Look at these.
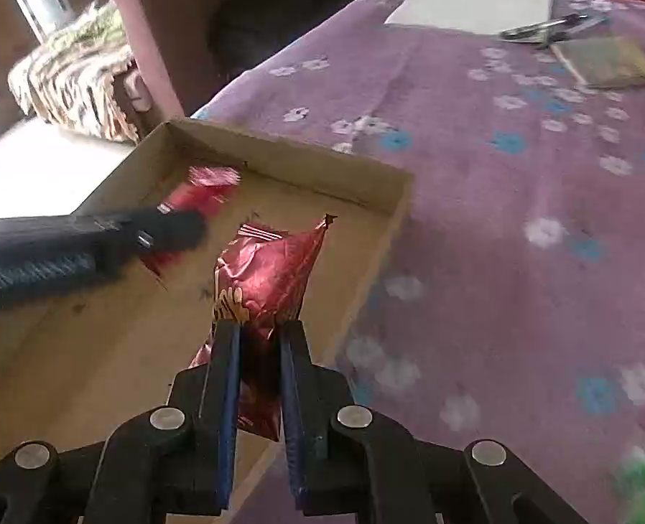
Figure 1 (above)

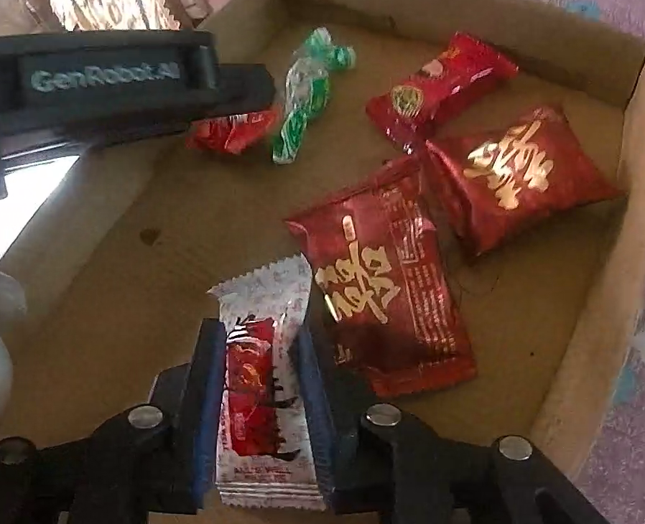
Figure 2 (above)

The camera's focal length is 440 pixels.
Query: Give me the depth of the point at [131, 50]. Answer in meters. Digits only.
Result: 0.074
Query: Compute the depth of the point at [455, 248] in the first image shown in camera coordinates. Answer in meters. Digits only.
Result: 0.258
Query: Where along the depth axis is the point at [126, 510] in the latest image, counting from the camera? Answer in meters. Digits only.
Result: 0.056
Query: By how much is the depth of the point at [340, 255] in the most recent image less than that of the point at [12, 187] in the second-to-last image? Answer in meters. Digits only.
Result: 1.663
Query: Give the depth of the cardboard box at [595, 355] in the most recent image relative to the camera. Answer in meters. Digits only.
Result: 0.107
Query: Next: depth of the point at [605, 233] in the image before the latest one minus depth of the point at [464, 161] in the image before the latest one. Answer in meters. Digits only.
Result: -0.060
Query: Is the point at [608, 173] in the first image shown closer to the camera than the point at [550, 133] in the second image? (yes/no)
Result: No.
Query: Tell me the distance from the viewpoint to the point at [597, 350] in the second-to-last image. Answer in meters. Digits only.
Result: 0.201
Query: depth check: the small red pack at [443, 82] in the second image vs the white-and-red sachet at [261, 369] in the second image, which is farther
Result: small red pack
